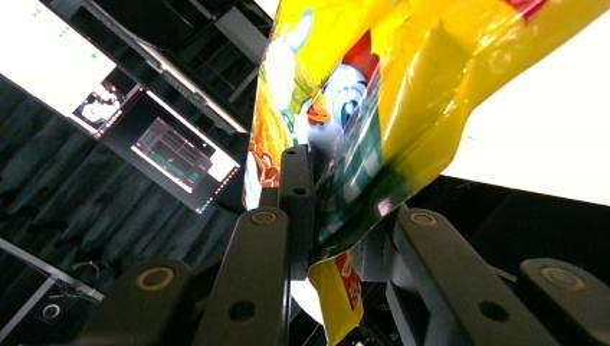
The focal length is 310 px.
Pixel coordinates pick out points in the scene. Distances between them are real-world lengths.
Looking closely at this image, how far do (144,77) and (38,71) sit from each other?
525mm

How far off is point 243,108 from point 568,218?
1.750 metres

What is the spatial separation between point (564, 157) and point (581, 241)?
1.108m

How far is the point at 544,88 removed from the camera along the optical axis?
277mm

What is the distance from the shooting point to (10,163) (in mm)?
2051

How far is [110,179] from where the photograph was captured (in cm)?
222.0

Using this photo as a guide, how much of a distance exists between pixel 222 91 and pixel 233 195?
2.366 ft

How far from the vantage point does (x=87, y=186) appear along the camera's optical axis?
2190mm

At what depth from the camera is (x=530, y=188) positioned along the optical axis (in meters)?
0.423

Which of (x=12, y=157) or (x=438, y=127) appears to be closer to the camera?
(x=438, y=127)

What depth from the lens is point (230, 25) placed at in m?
1.718

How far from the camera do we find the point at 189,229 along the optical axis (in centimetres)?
245.0

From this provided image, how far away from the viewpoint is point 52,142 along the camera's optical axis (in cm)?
208.5

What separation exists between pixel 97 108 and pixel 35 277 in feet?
4.643

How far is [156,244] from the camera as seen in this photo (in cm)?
239.5

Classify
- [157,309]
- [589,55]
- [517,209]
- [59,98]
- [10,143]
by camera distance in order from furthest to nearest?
[10,143] → [59,98] → [517,209] → [589,55] → [157,309]

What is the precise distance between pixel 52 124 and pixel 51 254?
0.921m

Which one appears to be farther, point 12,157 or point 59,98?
point 12,157

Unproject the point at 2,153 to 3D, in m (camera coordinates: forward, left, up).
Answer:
(2.030, 1.979, 0.130)

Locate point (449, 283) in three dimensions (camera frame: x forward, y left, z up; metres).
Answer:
(0.058, -0.027, -0.021)

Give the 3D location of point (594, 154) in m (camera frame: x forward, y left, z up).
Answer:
(0.299, -0.280, 0.018)

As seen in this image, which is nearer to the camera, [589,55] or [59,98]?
[589,55]

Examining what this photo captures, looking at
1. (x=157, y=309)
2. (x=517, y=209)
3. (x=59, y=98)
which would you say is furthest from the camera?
(x=59, y=98)
